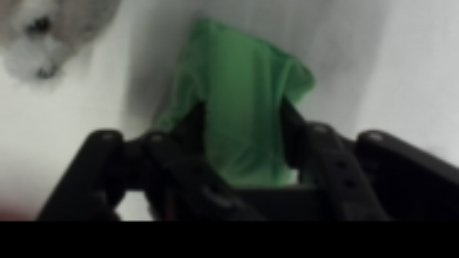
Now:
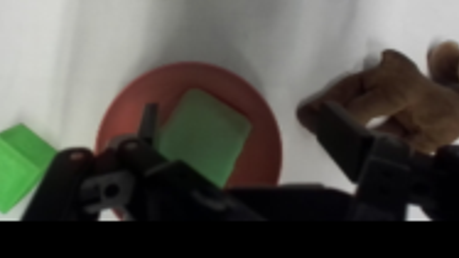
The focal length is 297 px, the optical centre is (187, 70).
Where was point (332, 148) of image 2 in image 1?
on the gripper
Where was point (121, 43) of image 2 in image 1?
out of view
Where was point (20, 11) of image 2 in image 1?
out of view
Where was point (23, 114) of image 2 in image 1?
out of view
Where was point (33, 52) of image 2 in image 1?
out of view
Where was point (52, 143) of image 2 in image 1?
out of view
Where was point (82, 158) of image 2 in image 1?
on the gripper
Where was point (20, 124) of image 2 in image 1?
out of view
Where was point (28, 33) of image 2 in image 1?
out of view
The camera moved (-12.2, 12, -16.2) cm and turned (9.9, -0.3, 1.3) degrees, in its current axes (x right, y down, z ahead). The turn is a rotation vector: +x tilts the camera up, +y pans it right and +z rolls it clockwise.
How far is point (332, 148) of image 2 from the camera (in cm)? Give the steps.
Same point in image 1: it moves with the camera, so can't triangulate
Depth by eye ≈ 13.5 cm
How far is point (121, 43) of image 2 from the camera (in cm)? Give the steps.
Same point in image 1: out of view, so can't triangulate
Depth by eye ≈ 33.4 cm
